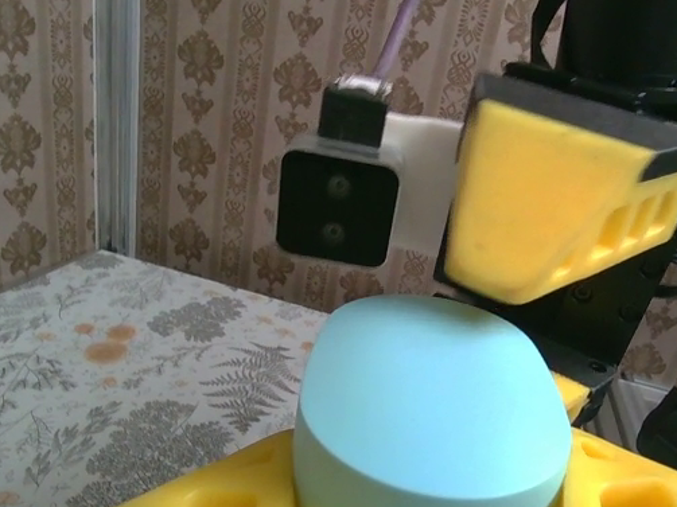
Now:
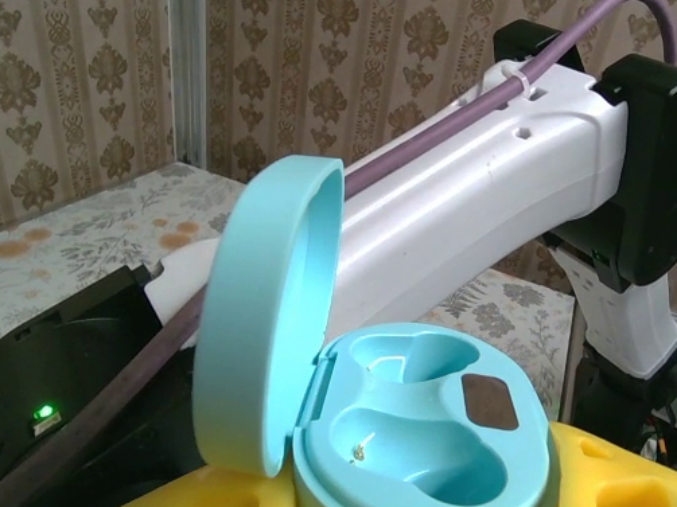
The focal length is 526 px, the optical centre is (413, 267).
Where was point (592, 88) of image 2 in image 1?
out of view
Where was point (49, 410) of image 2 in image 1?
out of view
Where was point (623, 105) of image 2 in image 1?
out of view
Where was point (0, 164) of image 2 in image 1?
out of view
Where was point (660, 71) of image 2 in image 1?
moved
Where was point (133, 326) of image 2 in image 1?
out of view
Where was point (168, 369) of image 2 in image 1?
out of view
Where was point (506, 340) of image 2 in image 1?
hidden
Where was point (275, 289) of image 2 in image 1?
moved
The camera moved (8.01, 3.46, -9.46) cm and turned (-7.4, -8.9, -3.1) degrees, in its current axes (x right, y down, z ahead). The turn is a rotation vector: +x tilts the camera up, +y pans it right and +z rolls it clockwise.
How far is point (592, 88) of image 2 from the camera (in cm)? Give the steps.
In image 1: out of view, so can't triangulate
Estimated depth ~ 20.1 cm
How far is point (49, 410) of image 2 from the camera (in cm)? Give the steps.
In image 1: out of view, so can't triangulate
Estimated depth ~ 14.2 cm
